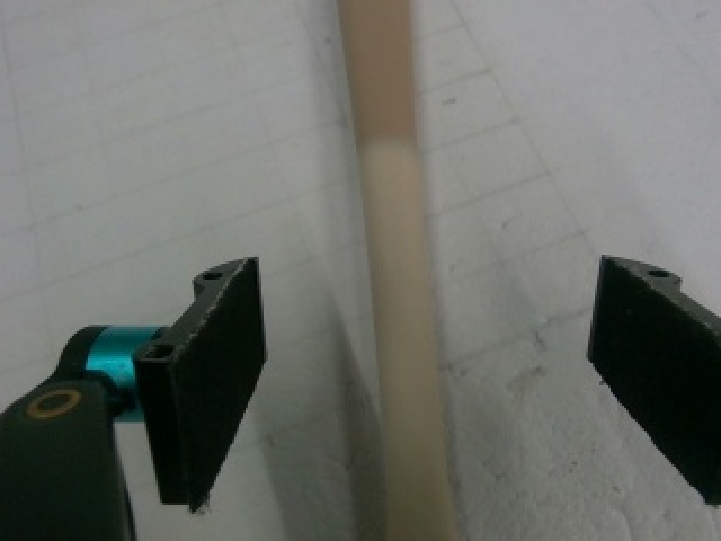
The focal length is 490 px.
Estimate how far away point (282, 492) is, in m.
0.11
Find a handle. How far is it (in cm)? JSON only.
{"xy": [402, 339], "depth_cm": 12.1}
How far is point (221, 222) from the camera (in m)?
0.14
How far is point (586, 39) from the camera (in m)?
0.15
